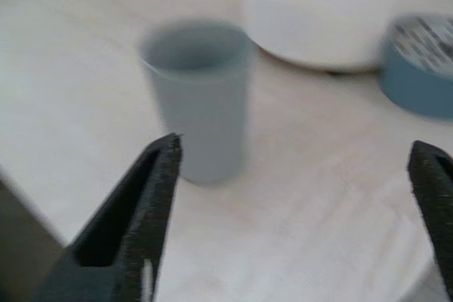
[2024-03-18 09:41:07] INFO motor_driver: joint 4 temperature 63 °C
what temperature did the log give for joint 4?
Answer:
63 °C
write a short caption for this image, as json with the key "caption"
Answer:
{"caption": "a blurry view of a grey-blue cup on a pale tabletop between two black gripper fingers"}
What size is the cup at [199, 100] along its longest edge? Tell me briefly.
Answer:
At full length, the cup at [199, 100] measures close to 5.4 inches.
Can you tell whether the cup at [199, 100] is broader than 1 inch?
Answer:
yes
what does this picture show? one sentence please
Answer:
a blurry close-up of a pale tabletop with a grey-blue cup, a white rounded object and a blue object behind it, seen between two black gripper fingers.
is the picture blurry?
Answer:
yes, quite blurry
